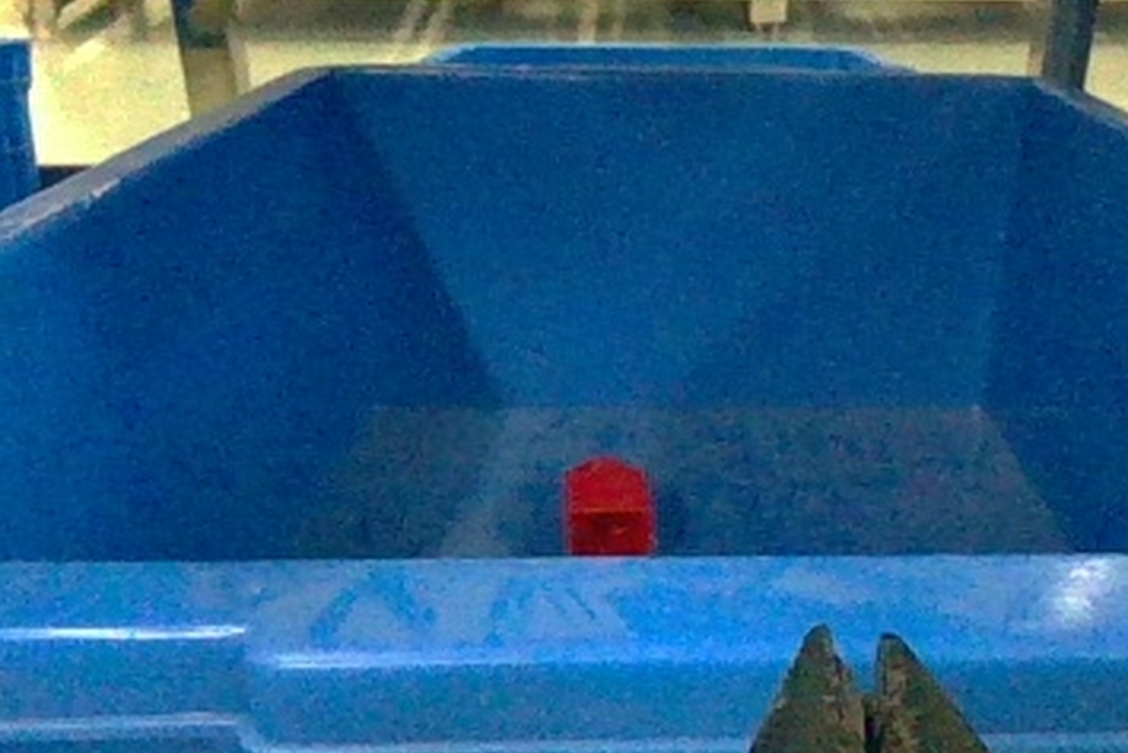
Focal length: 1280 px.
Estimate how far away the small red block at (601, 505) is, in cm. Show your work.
True size ≈ 3.4 cm
Endpoints: (564, 505), (656, 505)
Size in the image = 656 - 564 = 92 px
Distance from the camera = focal length · true size / size in the image = 1280 · 3.4 / 92 = 47.3 cm
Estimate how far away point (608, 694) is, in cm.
14.9
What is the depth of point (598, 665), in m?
0.147
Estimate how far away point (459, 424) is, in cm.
61.4
